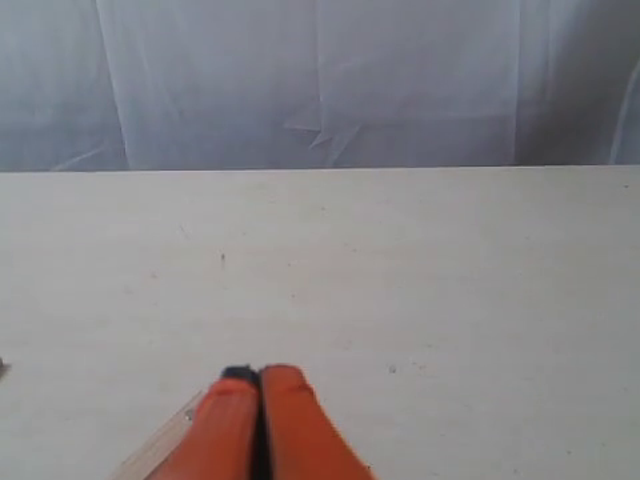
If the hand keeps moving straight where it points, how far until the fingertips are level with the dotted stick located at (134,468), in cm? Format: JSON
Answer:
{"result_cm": 19.4}
